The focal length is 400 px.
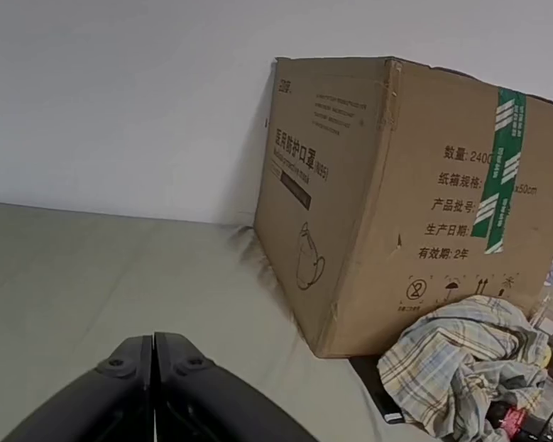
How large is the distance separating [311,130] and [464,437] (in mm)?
622

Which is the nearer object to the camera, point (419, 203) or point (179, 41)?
point (419, 203)

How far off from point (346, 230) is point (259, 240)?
497 mm

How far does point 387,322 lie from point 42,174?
3.162 feet

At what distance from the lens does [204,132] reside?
1095 mm

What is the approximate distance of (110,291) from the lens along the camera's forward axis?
725 mm

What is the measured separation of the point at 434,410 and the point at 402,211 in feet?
1.012

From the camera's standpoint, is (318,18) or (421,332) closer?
(421,332)

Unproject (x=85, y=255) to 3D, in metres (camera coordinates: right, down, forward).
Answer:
(-0.417, 0.086, 0.824)

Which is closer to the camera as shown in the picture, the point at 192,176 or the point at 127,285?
the point at 127,285

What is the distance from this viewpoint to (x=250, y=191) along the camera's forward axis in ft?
3.935

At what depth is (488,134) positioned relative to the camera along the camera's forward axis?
613 mm

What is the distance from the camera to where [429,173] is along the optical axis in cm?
60.5

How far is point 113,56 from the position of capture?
37.30 inches

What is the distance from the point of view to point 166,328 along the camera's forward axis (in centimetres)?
66.6

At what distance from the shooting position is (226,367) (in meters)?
0.615

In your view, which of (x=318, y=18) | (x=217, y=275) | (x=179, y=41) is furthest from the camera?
(x=318, y=18)

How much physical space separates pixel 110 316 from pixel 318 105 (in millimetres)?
558

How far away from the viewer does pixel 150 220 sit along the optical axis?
1087 millimetres

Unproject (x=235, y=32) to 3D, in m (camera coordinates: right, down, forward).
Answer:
(-0.094, -0.508, 1.015)

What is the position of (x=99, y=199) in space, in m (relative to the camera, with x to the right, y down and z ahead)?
(-0.507, -0.055, 1.080)

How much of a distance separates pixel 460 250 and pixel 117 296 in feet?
2.050

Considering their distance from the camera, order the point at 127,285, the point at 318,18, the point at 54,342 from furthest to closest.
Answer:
the point at 318,18 → the point at 127,285 → the point at 54,342
